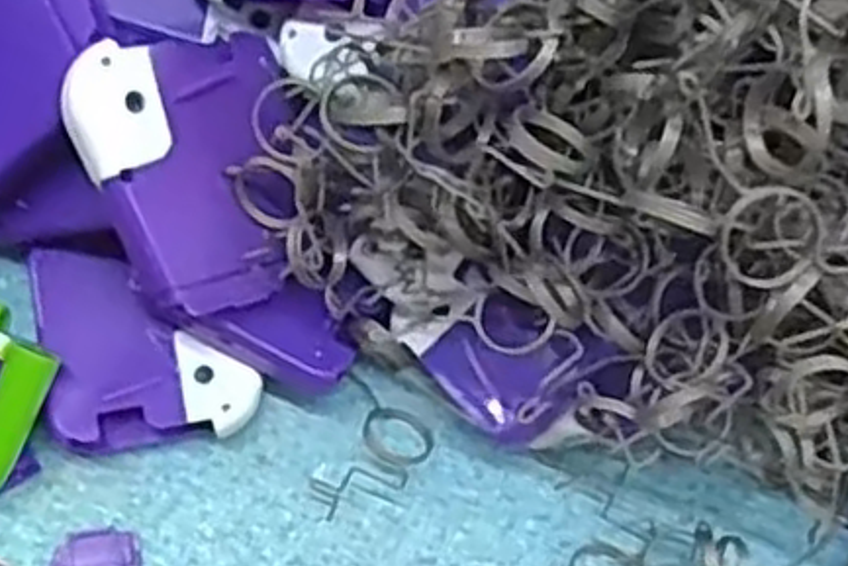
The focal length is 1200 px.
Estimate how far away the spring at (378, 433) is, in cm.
30.3
